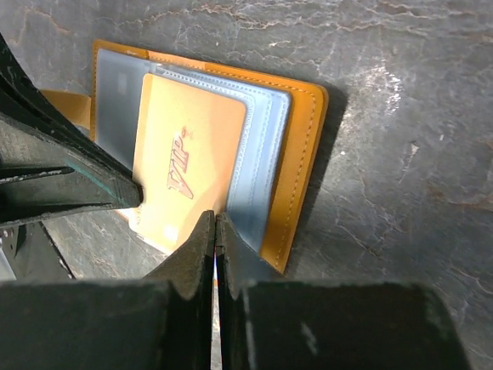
Operator: How far forward must the end effector still travel before its fingertips come level with the tan credit card at column 189, row 127 in meters? Just the number.
Robot: 0.030
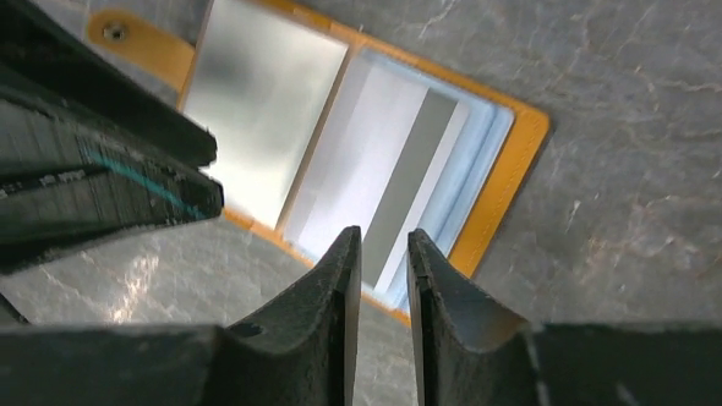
Operator: How far forward must the end effector still travel before its fingertips come level with the card holder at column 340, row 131 in meters? Just the number.
Robot: 0.067
